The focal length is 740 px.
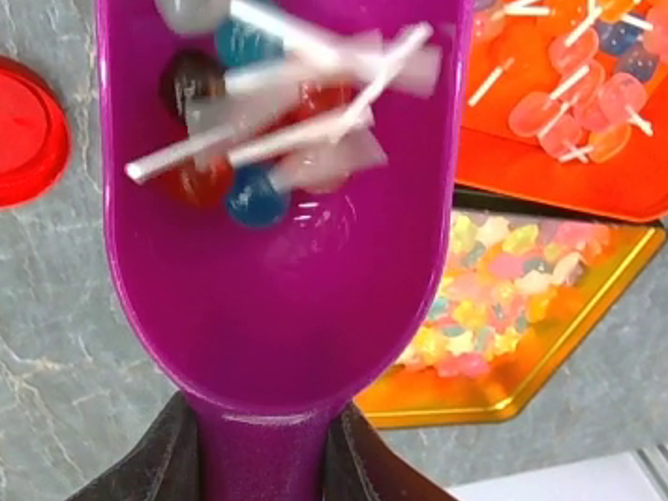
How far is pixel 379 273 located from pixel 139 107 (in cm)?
4.9

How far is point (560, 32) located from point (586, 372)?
0.331m

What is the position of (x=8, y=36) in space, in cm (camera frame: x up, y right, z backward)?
(7.8, -11.8, -26.3)

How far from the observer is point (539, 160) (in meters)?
0.374

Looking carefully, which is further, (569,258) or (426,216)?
(569,258)

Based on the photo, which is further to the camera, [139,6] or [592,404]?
[592,404]

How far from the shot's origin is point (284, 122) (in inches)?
5.04

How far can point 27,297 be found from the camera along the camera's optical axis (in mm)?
349

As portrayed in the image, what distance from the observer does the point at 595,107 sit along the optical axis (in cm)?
37.3

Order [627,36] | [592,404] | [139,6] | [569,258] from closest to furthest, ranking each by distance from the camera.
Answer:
[139,6], [627,36], [569,258], [592,404]

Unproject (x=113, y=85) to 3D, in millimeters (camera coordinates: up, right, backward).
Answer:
(26, -34, -113)

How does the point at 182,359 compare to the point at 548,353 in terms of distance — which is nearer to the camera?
the point at 182,359

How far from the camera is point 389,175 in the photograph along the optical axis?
13.0 centimetres

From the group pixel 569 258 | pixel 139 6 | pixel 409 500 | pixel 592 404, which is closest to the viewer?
pixel 409 500

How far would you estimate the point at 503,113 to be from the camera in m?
0.360

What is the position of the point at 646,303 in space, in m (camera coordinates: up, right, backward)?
(-0.039, 0.223, -0.541)

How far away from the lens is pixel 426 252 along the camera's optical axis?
12.4 cm

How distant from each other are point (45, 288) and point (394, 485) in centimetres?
29.5

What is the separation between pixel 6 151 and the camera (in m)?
0.289

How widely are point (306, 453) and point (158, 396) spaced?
0.331m

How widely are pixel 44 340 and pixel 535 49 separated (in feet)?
0.913

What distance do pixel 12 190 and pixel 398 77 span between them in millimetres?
224

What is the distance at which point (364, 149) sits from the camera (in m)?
0.130
